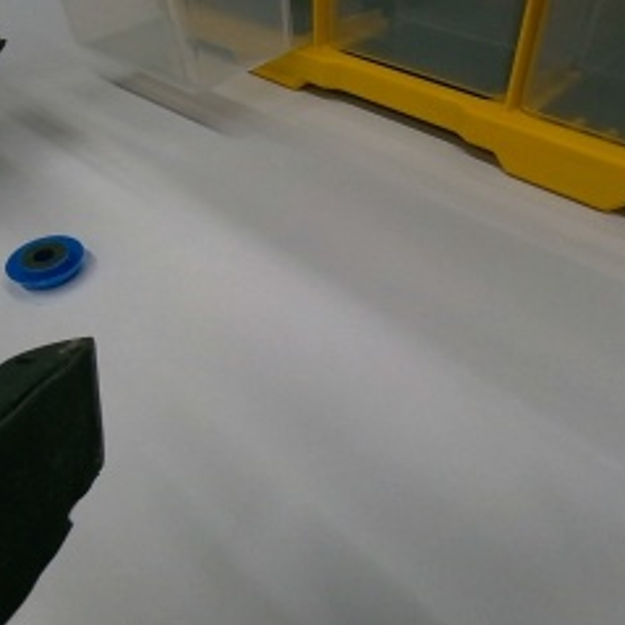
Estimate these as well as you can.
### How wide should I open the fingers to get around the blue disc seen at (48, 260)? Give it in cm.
2.7

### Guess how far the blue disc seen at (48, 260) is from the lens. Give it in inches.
8.6

